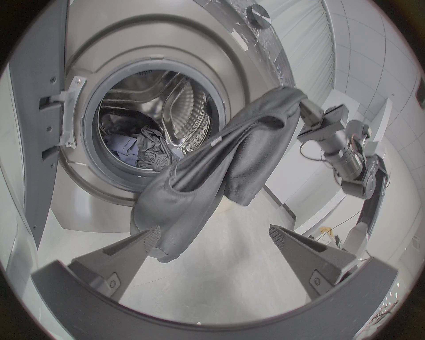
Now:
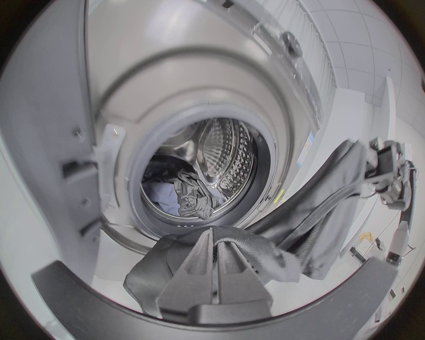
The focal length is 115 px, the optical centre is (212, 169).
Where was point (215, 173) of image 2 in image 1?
[182, 136]
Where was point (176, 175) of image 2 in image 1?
[140, 131]
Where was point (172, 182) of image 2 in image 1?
[135, 136]
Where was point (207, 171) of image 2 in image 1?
[174, 132]
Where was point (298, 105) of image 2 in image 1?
[257, 73]
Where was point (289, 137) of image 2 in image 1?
[243, 103]
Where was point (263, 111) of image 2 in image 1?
[211, 71]
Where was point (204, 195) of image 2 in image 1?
[164, 153]
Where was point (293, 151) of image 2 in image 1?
hidden
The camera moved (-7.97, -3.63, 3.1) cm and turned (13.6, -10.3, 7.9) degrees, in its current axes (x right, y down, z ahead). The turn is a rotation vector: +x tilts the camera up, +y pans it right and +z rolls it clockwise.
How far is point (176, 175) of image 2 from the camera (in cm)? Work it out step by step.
In image 1: (140, 131)
Lens distortion: too large to triangulate
Depth ≈ 42.5 cm
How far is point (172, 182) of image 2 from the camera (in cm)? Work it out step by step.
In image 1: (135, 136)
Lens distortion: too large to triangulate
Depth ≈ 41.5 cm
